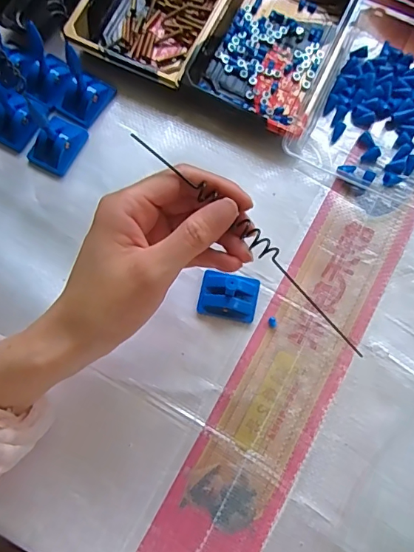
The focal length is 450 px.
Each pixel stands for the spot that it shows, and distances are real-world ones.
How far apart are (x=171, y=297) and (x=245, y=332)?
6.3cm

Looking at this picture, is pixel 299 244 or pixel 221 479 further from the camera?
pixel 299 244

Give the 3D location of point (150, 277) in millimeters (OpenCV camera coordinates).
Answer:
(-30, 1, 243)

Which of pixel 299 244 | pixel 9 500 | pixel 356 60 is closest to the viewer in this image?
pixel 9 500

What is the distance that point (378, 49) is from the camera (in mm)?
404

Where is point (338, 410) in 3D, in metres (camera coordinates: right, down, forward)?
(0.098, 0.100, 0.326)

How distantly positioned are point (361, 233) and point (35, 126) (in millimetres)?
278

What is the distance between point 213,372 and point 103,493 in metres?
0.113

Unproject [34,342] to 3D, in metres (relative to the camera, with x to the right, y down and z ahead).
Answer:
(-0.096, 0.038, 0.257)

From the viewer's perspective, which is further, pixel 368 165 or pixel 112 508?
pixel 368 165

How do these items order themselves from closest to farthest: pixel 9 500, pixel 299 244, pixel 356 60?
pixel 9 500, pixel 299 244, pixel 356 60

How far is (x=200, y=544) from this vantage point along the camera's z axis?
0.301 m

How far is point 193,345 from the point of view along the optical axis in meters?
0.344

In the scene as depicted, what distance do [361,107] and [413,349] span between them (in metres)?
0.208

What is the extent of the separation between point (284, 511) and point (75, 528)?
0.477 feet

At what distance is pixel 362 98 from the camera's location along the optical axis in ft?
1.279

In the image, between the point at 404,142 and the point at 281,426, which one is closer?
the point at 281,426

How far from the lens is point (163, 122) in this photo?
396 millimetres

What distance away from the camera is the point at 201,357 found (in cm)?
34.1

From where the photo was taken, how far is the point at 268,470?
0.315 meters

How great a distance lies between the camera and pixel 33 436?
29.2 cm

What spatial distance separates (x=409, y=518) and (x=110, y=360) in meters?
0.241

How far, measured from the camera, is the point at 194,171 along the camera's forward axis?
0.860 ft
